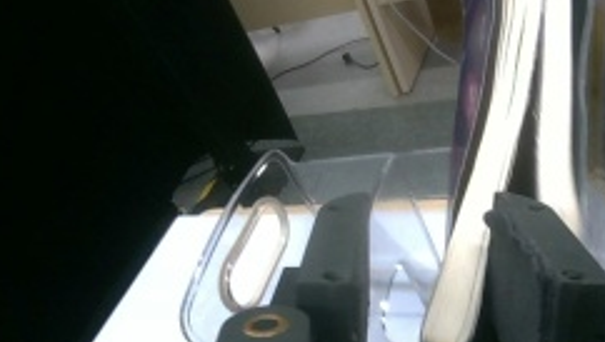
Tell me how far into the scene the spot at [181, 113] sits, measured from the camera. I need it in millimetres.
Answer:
1639 millimetres
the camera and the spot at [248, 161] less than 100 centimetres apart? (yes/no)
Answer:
no
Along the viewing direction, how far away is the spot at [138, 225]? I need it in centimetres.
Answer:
160.6 centimetres
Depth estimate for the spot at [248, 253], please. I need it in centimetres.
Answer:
34.7 centimetres
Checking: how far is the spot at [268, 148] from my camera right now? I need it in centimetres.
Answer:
174.4 centimetres
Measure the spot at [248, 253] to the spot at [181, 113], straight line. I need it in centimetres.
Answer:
134.5 centimetres
